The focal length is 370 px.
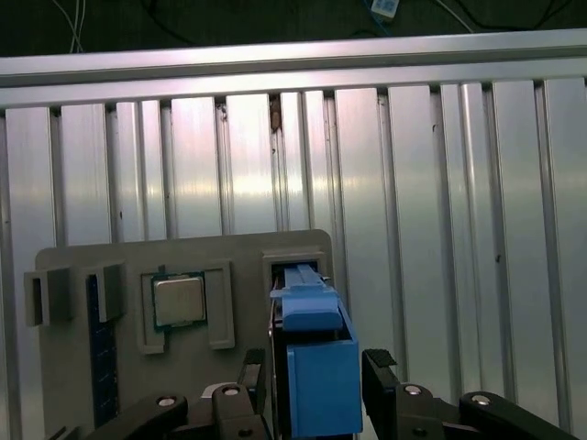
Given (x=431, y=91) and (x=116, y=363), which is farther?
(x=431, y=91)

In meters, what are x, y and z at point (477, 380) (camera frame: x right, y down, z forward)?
(0.138, 0.116, 0.267)

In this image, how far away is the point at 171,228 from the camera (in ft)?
0.87

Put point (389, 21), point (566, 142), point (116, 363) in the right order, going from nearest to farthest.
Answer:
point (116, 363), point (566, 142), point (389, 21)

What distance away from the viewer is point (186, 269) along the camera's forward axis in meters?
0.25

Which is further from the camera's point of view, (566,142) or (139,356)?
(566,142)

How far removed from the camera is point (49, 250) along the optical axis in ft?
0.83

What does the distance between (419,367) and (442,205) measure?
0.12 meters

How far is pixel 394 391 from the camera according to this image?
112mm

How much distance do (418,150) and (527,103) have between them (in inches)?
3.64

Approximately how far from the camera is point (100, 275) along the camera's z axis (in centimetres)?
23.1

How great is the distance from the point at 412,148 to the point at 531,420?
0.21 m

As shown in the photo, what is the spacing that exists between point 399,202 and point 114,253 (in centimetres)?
20.8

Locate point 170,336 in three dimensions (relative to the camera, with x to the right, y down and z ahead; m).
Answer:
(-0.084, 0.078, 0.251)

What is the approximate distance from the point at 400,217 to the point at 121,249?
20.1 centimetres

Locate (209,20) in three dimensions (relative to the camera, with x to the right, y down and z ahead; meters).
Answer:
(-0.250, -0.624, 1.105)

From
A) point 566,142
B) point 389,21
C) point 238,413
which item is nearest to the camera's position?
point 238,413

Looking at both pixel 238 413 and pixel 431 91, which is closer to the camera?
pixel 238 413

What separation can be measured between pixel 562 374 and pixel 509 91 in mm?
217

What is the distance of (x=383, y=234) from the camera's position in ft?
0.88

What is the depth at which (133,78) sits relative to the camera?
0.27m

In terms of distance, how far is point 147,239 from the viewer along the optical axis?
263 millimetres

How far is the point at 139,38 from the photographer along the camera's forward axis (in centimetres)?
110.0
